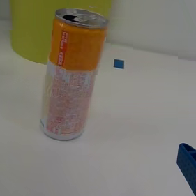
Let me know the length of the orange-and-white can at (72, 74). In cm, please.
It's about 14.0 centimeters long.
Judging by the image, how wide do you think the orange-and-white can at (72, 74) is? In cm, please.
I'd put it at 4.8 centimeters.
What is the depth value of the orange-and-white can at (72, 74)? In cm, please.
It's about 25.8 centimeters away.
